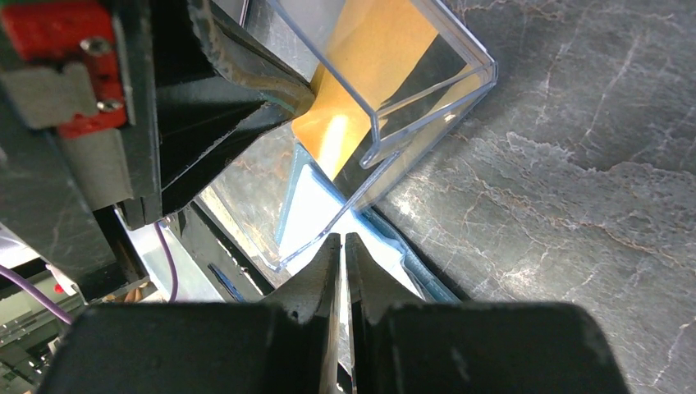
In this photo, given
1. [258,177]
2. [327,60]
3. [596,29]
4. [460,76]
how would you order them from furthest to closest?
[258,177], [327,60], [460,76], [596,29]

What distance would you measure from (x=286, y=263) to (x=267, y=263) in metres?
0.041

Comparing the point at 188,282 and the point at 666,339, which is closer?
the point at 666,339

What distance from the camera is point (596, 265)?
0.378 feet

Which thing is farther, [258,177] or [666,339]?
[258,177]

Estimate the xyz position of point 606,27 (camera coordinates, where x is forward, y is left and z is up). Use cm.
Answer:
(8.9, -6.6, 4.3)

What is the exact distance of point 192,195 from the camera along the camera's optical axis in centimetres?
12.9

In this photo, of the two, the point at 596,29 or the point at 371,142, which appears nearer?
the point at 596,29

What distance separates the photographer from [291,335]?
0.042 metres

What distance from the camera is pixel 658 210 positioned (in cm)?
9.7

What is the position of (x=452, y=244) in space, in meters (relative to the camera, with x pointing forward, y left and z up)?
(0.155, -0.046, -0.020)

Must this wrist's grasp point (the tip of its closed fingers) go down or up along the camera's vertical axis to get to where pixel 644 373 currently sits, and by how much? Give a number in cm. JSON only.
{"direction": "down", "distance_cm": 4.2}

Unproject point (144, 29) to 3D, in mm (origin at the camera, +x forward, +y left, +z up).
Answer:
(50, 29, 24)

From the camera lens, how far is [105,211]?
0.100 m

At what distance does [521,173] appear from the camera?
120 millimetres

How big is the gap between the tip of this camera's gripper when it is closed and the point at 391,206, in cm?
3.4

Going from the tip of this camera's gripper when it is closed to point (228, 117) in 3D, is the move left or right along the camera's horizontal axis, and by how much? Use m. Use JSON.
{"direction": "left", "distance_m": 0.038}

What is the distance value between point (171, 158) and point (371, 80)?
0.245 feet

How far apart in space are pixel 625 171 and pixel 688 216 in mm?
18

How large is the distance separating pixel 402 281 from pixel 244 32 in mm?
128

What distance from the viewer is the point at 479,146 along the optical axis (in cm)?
12.6

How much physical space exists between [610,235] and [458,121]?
0.060 metres

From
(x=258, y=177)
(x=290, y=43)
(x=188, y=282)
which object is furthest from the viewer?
(x=188, y=282)

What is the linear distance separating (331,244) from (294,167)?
0.096 m

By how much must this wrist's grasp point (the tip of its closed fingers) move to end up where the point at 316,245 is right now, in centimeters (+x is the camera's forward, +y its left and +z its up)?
(7.7, 1.8, -1.3)

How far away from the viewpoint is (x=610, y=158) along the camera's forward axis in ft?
0.328

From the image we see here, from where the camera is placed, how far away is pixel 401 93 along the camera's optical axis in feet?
0.408
